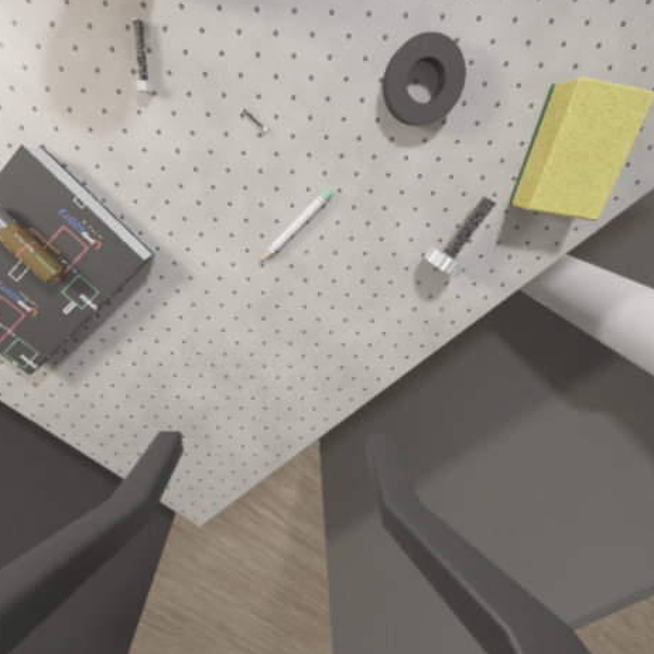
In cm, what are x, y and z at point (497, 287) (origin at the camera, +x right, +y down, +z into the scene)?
(18.2, -4.2, 42.6)

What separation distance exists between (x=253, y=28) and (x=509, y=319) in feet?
2.463

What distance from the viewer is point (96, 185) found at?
356mm

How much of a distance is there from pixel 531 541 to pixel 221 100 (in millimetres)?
638

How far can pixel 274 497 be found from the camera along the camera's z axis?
144.2 centimetres

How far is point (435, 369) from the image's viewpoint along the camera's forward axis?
0.924 m

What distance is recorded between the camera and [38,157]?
32.7 cm

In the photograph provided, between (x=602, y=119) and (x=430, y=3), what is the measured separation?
0.548 ft

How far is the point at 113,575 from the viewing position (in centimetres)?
52.3

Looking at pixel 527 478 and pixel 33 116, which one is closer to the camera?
pixel 33 116

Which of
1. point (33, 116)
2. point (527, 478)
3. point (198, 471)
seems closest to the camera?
point (33, 116)

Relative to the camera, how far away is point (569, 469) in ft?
1.850

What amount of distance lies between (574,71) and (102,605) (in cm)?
78.5

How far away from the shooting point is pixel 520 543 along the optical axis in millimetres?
540

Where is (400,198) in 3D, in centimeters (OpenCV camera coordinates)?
(7.0, -12.3, 38.1)

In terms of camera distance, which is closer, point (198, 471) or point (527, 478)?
point (198, 471)

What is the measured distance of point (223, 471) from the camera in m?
0.511
